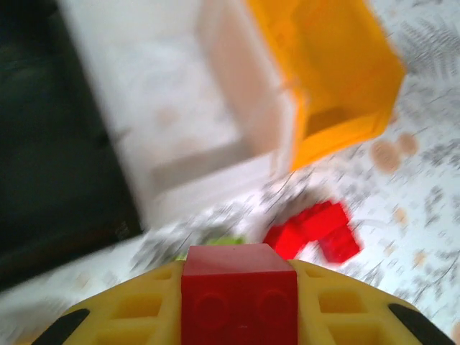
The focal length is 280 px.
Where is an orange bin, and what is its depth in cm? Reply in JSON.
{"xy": [342, 70], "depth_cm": 28.7}
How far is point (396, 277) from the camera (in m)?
0.276
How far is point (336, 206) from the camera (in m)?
0.241
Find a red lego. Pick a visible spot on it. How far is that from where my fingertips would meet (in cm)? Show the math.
Where the fingertips would meet: pixel (237, 275), depth ≈ 9.4 cm
Red lego: pixel (238, 289), depth ≈ 6.7 cm
Forward = object depth - fingertip depth = 6.7 - 9.4 = -2.7 cm
Right of the fingertips ≈ 0.0 cm
Down from the fingertips ≈ -0.6 cm
Straight-line distance = sqrt(forward^2 + right^2 + down^2) = sqrt((-2.7)^2 + 0.0^2 + (-0.6)^2) = 2.8 cm
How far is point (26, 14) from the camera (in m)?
0.191
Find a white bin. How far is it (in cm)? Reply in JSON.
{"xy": [197, 106], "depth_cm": 26.1}
